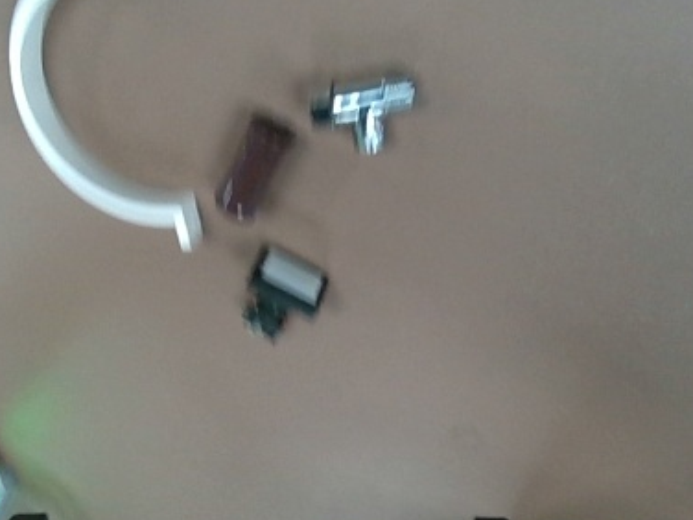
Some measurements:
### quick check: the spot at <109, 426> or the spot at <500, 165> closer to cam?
spot at <500, 165>

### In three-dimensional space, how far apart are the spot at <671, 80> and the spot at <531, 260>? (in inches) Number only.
5.1

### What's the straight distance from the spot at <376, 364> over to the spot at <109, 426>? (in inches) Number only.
9.6

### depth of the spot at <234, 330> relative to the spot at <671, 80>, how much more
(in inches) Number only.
5.0

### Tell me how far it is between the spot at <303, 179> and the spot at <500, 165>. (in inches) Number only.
4.7

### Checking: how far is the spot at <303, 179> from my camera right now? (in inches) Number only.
17.7

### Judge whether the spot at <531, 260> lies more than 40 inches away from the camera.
no

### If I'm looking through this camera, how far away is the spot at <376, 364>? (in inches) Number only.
20.3

